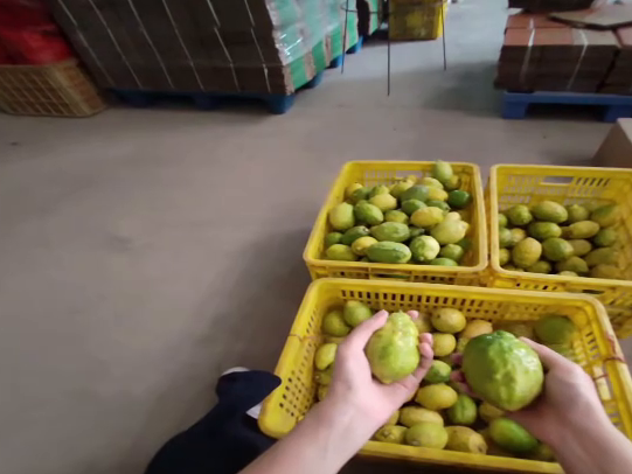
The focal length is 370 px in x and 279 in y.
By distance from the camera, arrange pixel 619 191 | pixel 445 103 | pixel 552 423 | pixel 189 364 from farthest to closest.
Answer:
1. pixel 445 103
2. pixel 619 191
3. pixel 189 364
4. pixel 552 423

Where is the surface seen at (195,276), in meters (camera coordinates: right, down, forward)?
(-0.348, 0.162, 1.119)

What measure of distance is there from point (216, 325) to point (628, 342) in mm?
1003

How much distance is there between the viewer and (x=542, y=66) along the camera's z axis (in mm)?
1576

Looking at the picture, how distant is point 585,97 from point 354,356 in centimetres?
193.3

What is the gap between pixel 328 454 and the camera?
0.766 ft

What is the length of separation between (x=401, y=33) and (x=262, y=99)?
1596 millimetres

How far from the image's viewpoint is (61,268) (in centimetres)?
123.0

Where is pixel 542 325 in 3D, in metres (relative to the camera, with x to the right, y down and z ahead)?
(0.405, 0.209, 0.598)

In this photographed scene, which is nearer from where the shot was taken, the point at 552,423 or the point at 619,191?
the point at 552,423

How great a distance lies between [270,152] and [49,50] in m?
1.23

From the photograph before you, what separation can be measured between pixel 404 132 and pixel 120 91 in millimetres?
1466

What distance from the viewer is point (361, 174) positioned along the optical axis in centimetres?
102.6

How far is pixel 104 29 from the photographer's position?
75.51 inches

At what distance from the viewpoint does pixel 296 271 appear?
106.2cm

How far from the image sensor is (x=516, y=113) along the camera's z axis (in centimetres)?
167.0

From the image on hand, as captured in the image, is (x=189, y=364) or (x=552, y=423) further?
(x=189, y=364)

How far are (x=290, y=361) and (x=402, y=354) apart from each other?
314 millimetres

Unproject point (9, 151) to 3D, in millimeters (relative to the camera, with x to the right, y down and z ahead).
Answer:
(-1431, -497, 2069)

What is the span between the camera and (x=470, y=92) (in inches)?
79.03

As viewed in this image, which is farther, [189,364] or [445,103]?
[445,103]

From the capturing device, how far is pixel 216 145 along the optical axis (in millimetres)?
1887

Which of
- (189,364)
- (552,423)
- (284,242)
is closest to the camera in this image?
(552,423)
